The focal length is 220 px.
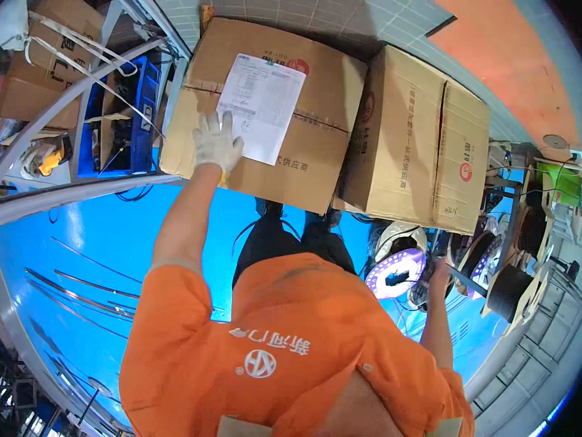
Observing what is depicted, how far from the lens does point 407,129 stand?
560mm

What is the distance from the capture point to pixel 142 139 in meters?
0.661

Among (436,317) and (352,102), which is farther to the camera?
(352,102)

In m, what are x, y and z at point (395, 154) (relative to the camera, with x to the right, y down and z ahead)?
(0.297, -0.178, 0.566)

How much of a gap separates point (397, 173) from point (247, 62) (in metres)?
0.536

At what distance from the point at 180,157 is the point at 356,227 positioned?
41.32 inches

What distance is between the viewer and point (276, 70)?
53.7 cm

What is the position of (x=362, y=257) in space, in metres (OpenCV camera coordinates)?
(0.457, 0.246, 1.369)

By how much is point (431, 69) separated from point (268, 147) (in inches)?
23.86

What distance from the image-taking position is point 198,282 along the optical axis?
0.252 metres

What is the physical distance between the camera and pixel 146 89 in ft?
2.042

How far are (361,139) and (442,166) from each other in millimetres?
303

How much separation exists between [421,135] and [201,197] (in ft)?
2.104

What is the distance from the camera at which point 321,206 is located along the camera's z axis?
671 millimetres

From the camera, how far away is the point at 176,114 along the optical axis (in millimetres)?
583

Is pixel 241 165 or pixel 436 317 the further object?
pixel 241 165

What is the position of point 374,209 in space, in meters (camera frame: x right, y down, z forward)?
(0.233, -0.025, 0.588)

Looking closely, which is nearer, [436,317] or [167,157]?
[436,317]

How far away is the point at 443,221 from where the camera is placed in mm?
635

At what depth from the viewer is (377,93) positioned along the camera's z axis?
534mm

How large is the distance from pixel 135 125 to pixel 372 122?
2.586 ft
